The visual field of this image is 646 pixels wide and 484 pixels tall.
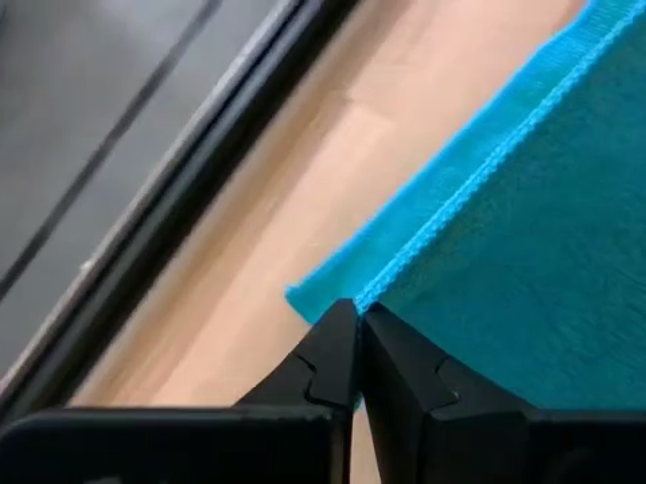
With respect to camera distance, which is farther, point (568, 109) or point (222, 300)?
point (222, 300)

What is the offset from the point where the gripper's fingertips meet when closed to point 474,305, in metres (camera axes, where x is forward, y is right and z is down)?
(0.030, 0.038, 0.000)

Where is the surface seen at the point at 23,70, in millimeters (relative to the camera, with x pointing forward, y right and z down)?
(2035, -1408, -807)

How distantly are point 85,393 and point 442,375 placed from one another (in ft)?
0.640

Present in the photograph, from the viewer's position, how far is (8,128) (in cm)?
194.4

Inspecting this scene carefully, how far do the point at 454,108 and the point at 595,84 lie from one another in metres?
0.049

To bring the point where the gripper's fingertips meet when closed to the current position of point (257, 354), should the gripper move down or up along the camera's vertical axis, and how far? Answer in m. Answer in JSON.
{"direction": "down", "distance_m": 0.026}

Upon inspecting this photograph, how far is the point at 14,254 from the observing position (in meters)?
1.673

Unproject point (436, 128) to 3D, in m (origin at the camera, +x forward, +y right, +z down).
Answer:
(0.175, 0.046, -0.046)

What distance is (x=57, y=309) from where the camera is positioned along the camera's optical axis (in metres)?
0.207

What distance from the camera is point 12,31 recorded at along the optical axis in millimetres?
2183

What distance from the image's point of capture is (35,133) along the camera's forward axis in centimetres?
185.3

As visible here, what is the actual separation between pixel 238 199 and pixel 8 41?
105.58 inches

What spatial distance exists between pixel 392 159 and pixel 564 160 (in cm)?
6.3

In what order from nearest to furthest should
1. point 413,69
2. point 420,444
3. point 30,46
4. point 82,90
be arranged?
point 420,444 < point 413,69 < point 82,90 < point 30,46

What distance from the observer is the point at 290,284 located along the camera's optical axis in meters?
0.180

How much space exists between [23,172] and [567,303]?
215.3cm

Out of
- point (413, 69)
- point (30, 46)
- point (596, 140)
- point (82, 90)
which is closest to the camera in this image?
point (596, 140)

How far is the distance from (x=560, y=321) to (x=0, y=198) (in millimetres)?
2208

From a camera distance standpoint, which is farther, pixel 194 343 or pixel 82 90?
pixel 82 90

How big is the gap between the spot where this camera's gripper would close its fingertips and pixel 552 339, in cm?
6.7

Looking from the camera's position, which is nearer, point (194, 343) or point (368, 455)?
point (368, 455)

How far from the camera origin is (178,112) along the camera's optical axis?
5.114ft

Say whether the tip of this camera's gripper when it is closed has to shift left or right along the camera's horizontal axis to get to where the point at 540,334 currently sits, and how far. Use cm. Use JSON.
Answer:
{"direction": "right", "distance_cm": 5.8}

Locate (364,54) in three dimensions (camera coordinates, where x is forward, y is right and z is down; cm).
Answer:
(20.0, 1.9, -8.6)

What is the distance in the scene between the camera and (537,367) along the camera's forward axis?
0.134 m

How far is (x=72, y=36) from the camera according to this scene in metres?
1.971
